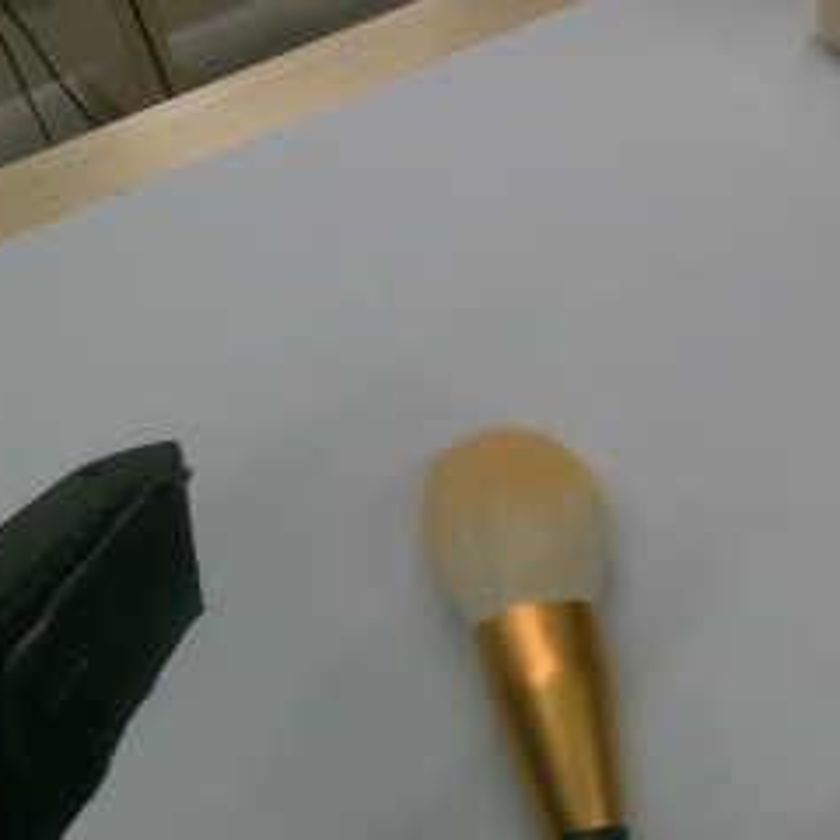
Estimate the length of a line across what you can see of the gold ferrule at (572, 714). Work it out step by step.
True span: about 2.4 cm
Edges: (504, 730), (613, 705)
Span in the image = sqrt((613 - 504)^2 + (730 - 705)^2) = 112 px
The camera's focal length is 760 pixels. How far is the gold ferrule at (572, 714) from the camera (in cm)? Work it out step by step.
Distance = focal length * true span / span in the image = 760 * 2.4 / 112 = 16.3 cm
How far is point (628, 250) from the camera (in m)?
0.27
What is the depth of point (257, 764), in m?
0.17
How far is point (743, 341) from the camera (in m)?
0.24
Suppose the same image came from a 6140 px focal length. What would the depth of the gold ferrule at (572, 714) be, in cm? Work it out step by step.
Distance = focal length * true span / span in the image = 6140 * 2.4 / 112 = 131.6 cm
